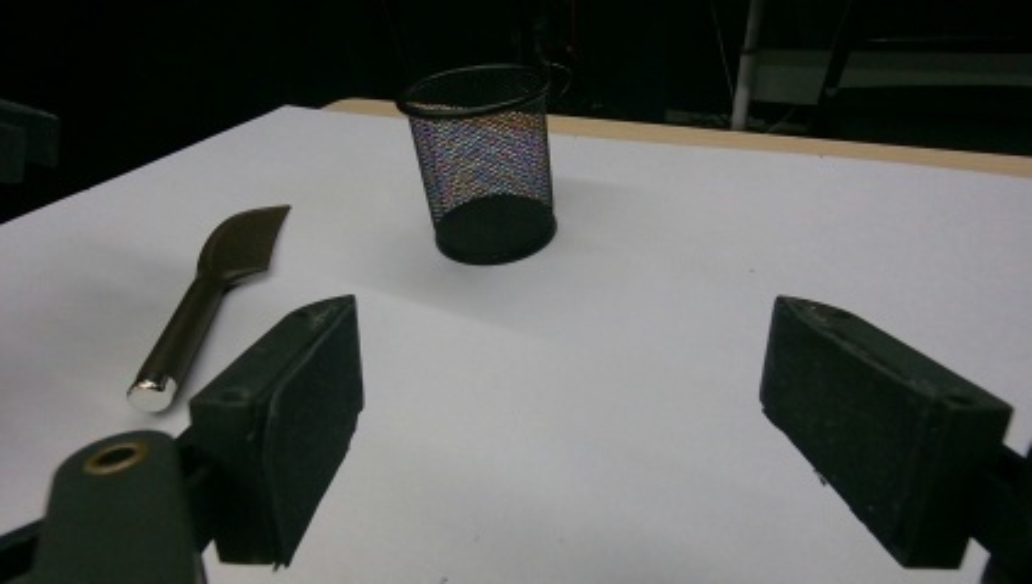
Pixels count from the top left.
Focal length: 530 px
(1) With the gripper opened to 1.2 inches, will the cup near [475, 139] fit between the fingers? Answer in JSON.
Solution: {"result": false}
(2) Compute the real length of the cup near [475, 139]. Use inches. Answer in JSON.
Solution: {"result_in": 4.9}
